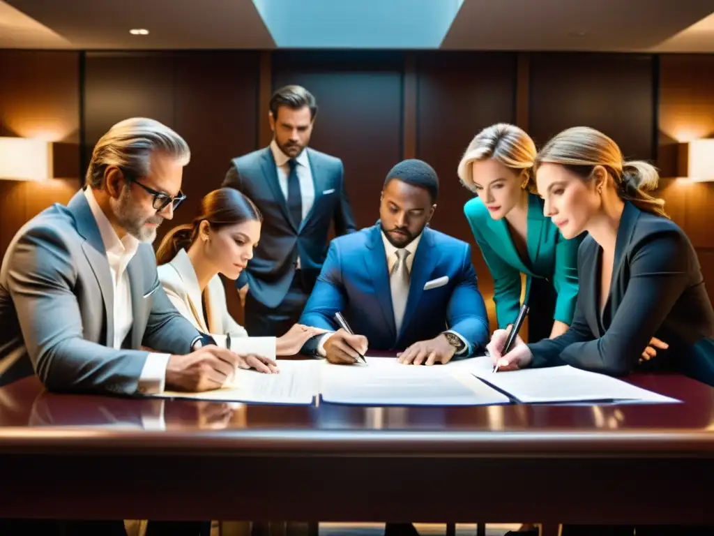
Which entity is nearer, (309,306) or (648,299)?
(648,299)

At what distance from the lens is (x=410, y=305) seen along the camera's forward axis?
2.50 m

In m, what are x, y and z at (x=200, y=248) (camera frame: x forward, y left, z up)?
(2.52, 0.55, 0.07)

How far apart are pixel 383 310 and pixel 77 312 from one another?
1218mm

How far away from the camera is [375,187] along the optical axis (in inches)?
233

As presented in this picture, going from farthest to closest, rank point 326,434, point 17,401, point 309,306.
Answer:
point 309,306 → point 17,401 → point 326,434

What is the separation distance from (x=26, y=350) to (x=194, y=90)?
4.58 metres

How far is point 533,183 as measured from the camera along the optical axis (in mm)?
2578

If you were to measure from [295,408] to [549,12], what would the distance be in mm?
4193

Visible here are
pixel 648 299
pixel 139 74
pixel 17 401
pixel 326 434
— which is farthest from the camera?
pixel 139 74

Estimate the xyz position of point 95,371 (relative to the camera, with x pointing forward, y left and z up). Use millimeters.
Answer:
(1373, 501, -198)

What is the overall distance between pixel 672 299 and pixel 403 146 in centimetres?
430

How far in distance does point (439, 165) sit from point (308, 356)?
159 inches

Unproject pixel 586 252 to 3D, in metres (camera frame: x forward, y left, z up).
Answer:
(2.07, -0.66, 0.04)

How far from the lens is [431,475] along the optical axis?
1.11 meters

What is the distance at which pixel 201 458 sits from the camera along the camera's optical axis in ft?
3.62

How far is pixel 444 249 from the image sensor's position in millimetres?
2557

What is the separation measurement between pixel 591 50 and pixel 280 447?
5.56 m

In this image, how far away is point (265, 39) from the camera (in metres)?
5.46

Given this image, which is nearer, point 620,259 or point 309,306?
point 620,259

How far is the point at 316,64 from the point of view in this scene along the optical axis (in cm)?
587

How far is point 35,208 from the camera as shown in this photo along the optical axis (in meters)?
5.98

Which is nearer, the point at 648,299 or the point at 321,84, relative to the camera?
the point at 648,299
